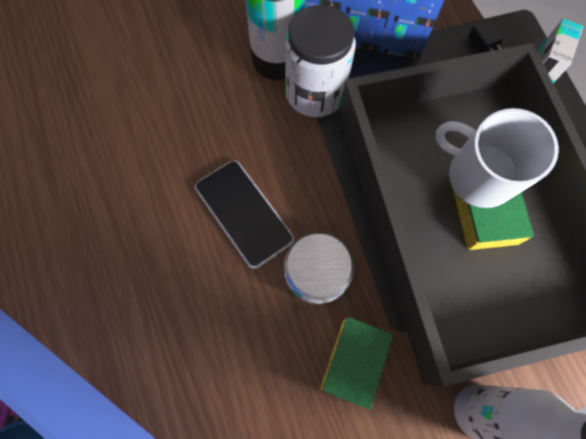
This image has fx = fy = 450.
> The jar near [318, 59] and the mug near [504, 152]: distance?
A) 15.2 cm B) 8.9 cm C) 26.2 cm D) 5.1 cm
C) 26.2 cm
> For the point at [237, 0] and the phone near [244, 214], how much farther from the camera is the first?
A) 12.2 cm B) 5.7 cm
A) 12.2 cm
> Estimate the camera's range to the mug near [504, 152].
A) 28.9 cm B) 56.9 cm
B) 56.9 cm
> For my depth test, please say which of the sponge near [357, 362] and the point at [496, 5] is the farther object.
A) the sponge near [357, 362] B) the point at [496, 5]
B) the point at [496, 5]
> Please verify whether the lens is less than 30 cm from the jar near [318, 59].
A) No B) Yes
A) No
